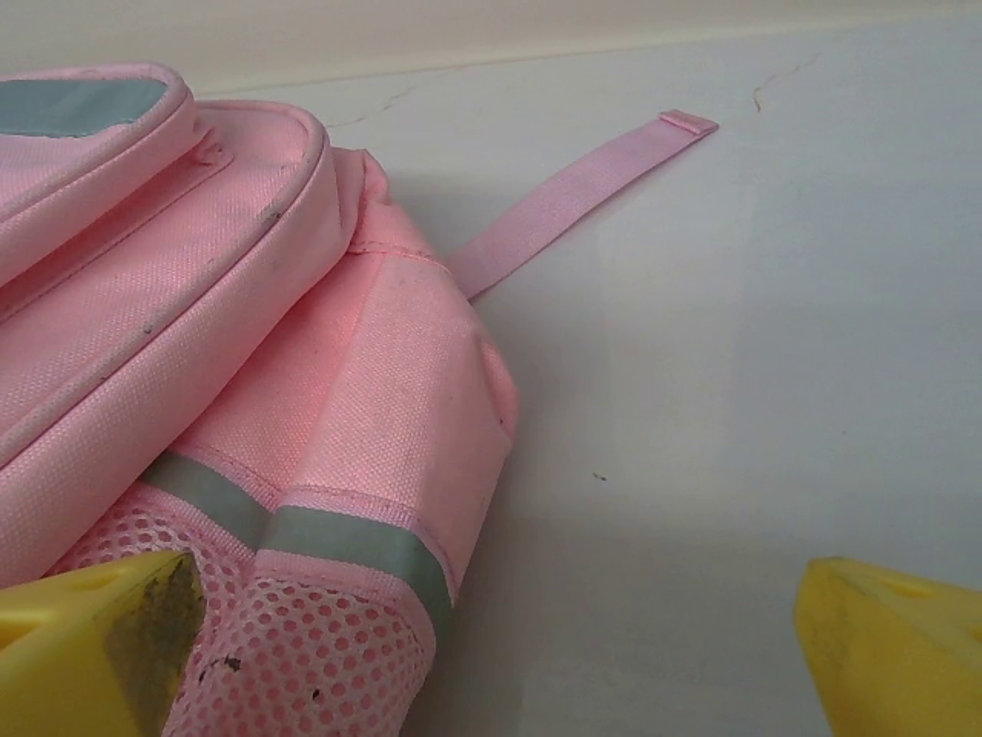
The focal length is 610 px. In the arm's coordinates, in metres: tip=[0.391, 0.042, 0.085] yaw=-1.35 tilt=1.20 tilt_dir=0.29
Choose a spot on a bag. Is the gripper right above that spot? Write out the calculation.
Bag: pixel (226, 303)
Where the gripper would land: (550, 699)
Gap right in the picture ~ -0.059 m
Gap up in the picture ~ 0.062 m
Picture right, in the arm's axes = (cos(yaw), sin(yaw)) = (cos(-1.35), sin(-1.35)) = (0.219, -0.976)
Picture up, in the arm's axes = (-sin(yaw), cos(yaw)) = (0.976, 0.219)
Move = gap right * picture right + gap up * picture up = -0.059 * (0.219, -0.976) + 0.062 * (0.976, 0.219) = (0.048, 0.071) m
Target = tip + move = (0.391, 0.042) + (0.048, 0.071) = (0.439, 0.113) m
Distance to move = sqrt(0.048**2 + 0.071**2) = 0.086 m
Lined up (within 0.02 m)? 0.086 >= 0.02, so no
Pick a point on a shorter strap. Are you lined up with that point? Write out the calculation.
Shorter strap: pixel (591, 180)
Where the gripper would land: (550, 699)
Gap right in the picture ~ 0.033 m
Gap up in the picture ~ 0.209 m
Picture right, in the arm's axes = (cos(yaw), sin(yaw)) = (cos(-1.35), sin(-1.35)) = (0.219, -0.976)
Picture up, in the arm's axes = (-sin(yaw), cos(yaw)) = (0.976, 0.219)
Move = gap right * picture right + gap up * picture up = 0.033 * (0.219, -0.976) + 0.209 * (0.976, 0.219) = (0.211, 0.014) m
Target = tip + move = (0.391, 0.042) + (0.211, 0.014) = (0.602, 0.056) m
Distance to move = sqrt(0.211**2 + 0.014**2) = 0.211 m
Lined up (within 0.02 m)? 0.211 >= 0.02, so no
